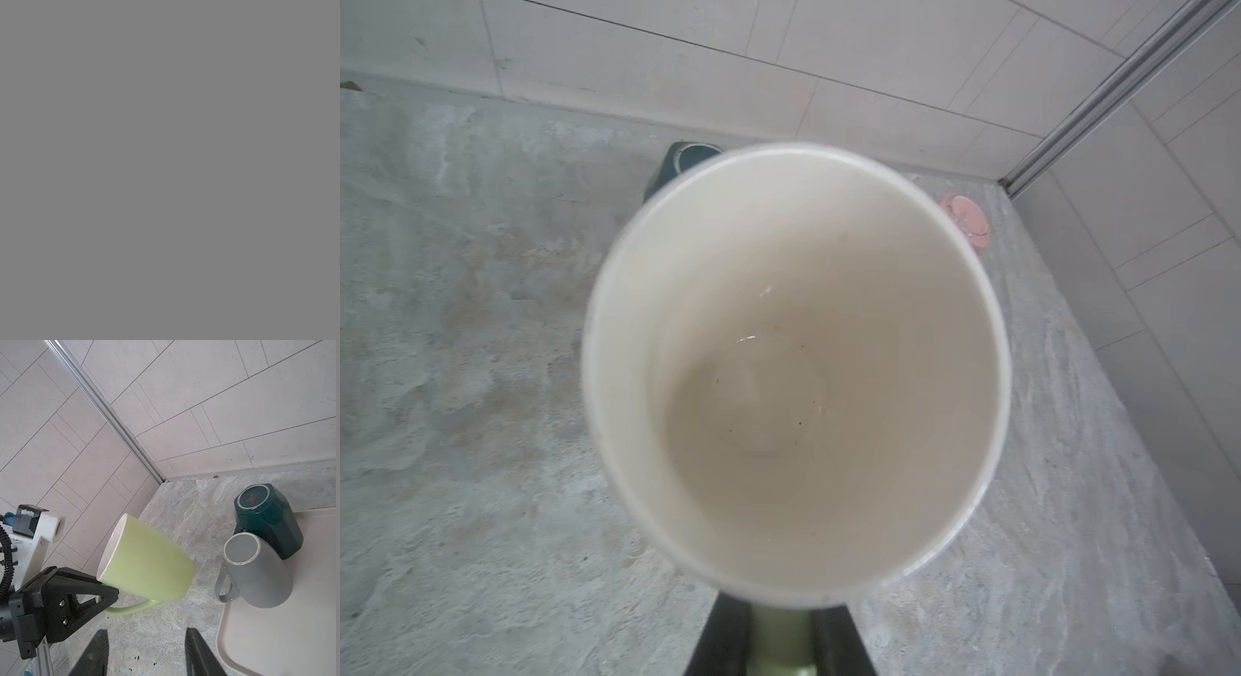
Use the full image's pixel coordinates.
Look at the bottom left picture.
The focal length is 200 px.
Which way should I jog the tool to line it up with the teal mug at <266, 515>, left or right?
Right
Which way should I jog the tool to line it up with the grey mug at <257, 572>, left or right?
Right
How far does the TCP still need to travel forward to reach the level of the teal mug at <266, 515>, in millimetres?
207 millimetres
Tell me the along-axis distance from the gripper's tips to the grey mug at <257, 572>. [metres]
0.15 metres
